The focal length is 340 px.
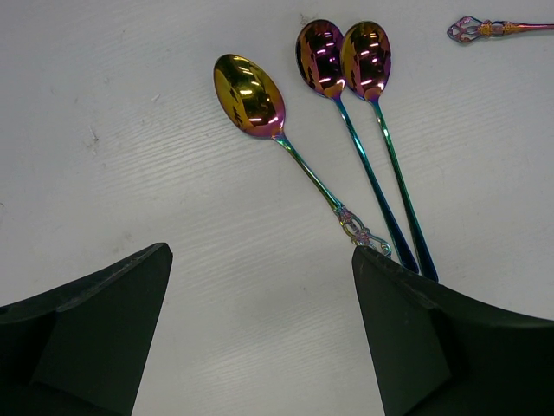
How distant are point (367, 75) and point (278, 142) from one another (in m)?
0.081

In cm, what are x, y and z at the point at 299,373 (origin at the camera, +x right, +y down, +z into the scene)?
(2.1, 13.3, 27.8)

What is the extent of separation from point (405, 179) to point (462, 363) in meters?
0.220

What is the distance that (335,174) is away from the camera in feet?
0.878

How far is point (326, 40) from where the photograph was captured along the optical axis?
0.235m

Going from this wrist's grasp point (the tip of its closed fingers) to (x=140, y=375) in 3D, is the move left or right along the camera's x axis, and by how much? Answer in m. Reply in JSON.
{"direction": "left", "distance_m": 0.042}

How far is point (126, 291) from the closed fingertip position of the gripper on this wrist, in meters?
0.059

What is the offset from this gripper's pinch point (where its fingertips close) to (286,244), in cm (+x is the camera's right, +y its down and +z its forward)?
(1.6, 0.8, 12.2)

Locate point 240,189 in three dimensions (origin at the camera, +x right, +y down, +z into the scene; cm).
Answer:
(-2.6, -1.9, 27.0)

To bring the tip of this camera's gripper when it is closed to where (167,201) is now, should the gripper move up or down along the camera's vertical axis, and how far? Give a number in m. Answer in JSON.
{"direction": "up", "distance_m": 0.026}

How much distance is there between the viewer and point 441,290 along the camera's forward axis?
3.64 inches

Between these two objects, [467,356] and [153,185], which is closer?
[467,356]

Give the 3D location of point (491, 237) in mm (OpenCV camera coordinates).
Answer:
(174, 19, 268)

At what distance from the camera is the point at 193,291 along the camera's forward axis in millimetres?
276

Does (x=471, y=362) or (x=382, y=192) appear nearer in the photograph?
(x=471, y=362)

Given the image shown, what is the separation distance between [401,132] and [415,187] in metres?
0.045

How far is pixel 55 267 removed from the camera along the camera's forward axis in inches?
10.91

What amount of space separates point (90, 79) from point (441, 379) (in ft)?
0.993

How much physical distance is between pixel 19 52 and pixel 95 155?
0.332ft

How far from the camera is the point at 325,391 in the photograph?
0.915ft

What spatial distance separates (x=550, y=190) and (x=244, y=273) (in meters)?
0.252

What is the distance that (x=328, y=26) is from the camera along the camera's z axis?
0.770ft

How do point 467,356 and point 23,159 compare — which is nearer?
point 467,356

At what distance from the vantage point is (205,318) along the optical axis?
277 mm

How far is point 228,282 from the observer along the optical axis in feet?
0.901
